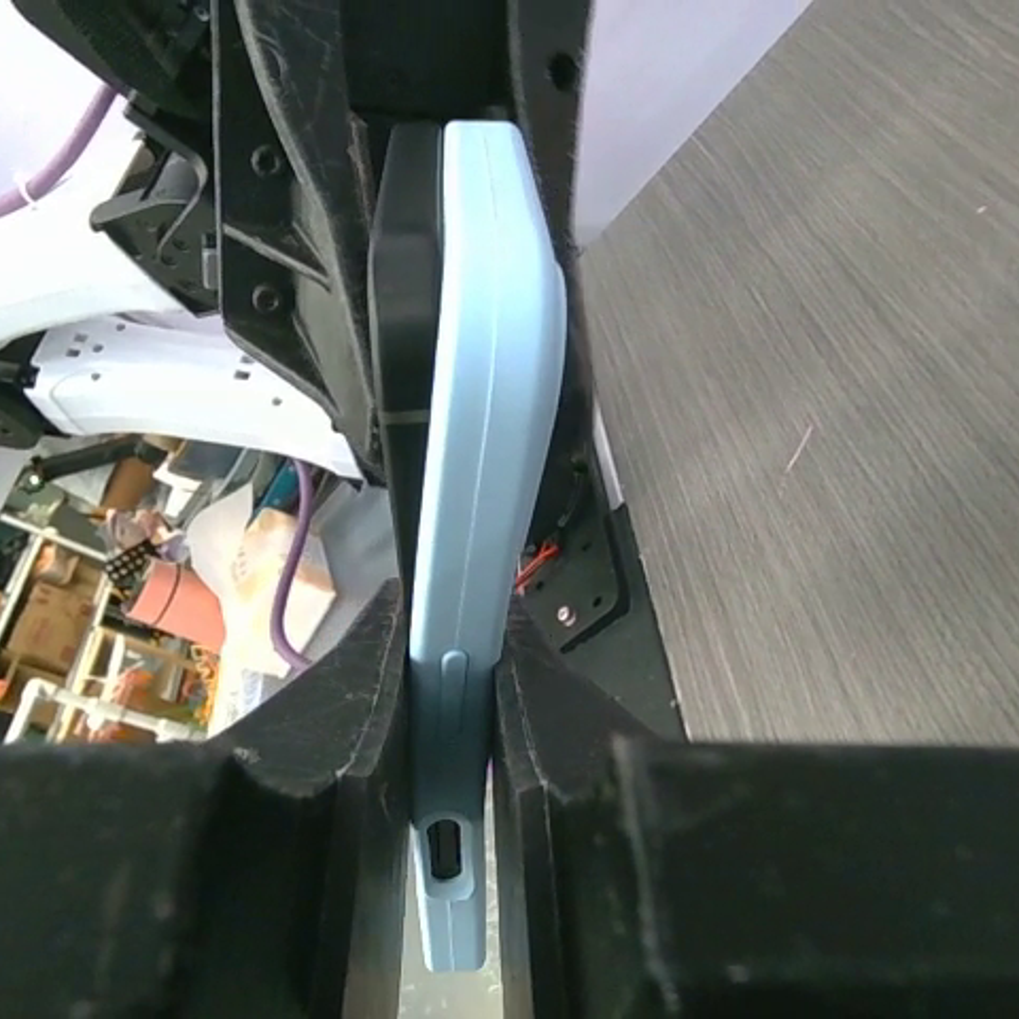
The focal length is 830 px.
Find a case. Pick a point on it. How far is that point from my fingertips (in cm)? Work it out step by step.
Where the fingertips would meet: at (452, 609), depth ≈ 14.9 cm
Case: at (476, 404), depth ≈ 8.3 cm
Forward = object depth − fingertip depth = 8.3 − 14.9 = -6.6 cm
Right of the fingertips ≈ 0.4 cm
Down from the fingertips ≈ -2.8 cm
Straight-line distance = √(forward² + right² + down²) = √((-6.6)² + 0.4² + (-2.8)²) = 7.2 cm
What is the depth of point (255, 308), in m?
0.195
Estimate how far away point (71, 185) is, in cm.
35.8
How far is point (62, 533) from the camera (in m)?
3.995
